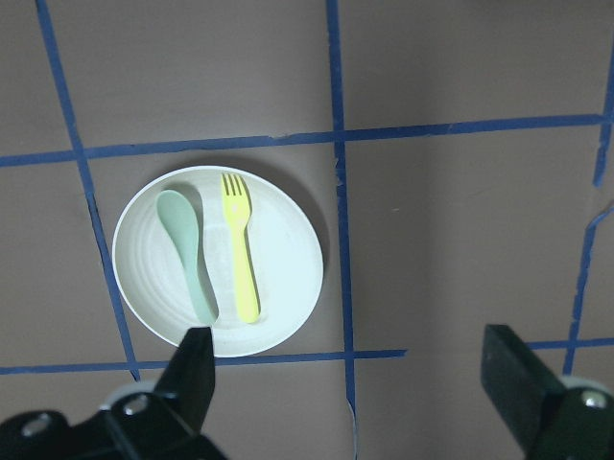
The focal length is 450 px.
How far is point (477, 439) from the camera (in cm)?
52.3
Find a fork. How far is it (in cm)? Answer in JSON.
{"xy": [235, 195], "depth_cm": 41.1}
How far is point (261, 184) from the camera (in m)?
0.407
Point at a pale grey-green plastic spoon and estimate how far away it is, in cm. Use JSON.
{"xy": [176, 211], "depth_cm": 42.3}
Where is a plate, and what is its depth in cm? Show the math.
Position in the image: (284, 244)
Endpoints: (114, 234), (320, 286)
Size in pixels = √((320 - 114)² + (286 - 234)²) = 212 px
True size ≈ 20.3 cm
Distance = focal length · true size / size in pixels = 450 · 20.3 / 212 = 43.1 cm
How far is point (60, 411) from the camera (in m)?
0.513
